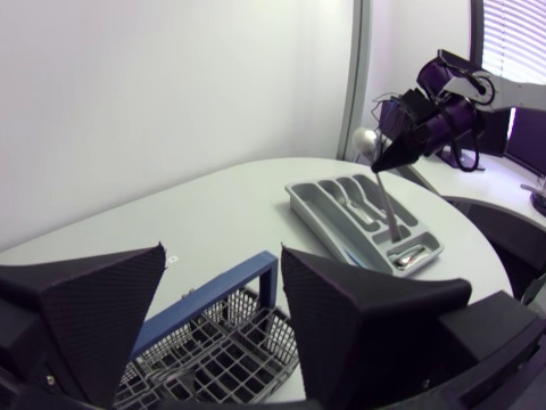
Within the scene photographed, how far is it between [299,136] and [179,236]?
2.501ft

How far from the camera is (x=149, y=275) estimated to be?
8.8 cm

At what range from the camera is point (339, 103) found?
4.164ft

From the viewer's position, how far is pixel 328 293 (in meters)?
0.06

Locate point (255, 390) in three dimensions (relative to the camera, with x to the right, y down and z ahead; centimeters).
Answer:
(-1.1, 18.6, 21.1)

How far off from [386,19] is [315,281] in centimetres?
204.9

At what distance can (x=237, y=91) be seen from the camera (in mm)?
767

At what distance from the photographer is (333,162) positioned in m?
0.97

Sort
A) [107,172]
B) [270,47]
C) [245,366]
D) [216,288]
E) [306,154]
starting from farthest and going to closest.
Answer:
[306,154], [270,47], [107,172], [245,366], [216,288]

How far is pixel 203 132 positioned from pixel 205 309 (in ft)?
2.17

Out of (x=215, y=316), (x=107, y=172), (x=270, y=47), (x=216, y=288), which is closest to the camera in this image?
(x=216, y=288)

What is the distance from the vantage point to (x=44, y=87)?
34.6 centimetres

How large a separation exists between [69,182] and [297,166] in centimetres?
72.1

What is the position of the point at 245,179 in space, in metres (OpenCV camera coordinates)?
(-0.086, -0.079, 0.793)

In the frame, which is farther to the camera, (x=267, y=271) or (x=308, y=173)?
(x=308, y=173)

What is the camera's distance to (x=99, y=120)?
1.606ft

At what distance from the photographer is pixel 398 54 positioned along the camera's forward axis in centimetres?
165.6

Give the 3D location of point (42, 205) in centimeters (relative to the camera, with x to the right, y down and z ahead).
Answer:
(-56.0, 1.4, 44.7)

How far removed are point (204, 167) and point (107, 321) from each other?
0.78m

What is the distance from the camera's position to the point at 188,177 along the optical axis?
773 mm

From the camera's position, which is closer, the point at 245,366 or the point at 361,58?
the point at 245,366

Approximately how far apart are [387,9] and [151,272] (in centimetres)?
211.9

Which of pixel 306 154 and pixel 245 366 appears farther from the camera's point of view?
pixel 306 154
